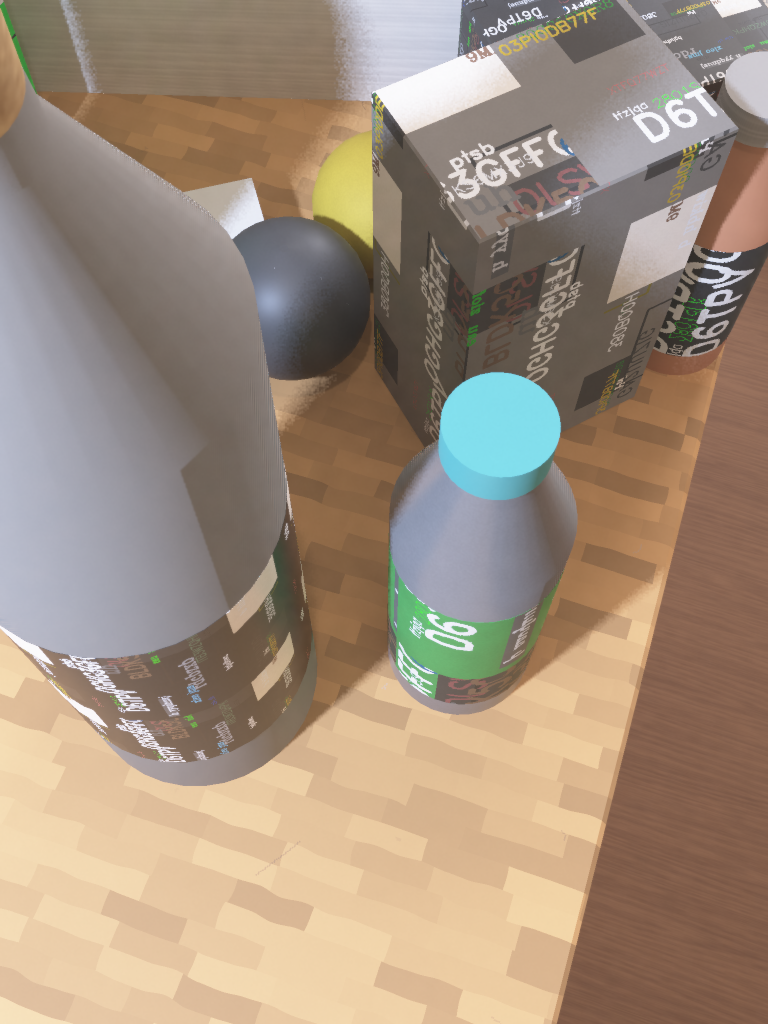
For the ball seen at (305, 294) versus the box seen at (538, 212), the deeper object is the ball.
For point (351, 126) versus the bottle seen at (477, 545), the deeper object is point (351, 126).
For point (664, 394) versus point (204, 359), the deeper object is point (664, 394).
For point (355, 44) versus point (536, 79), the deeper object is point (355, 44).
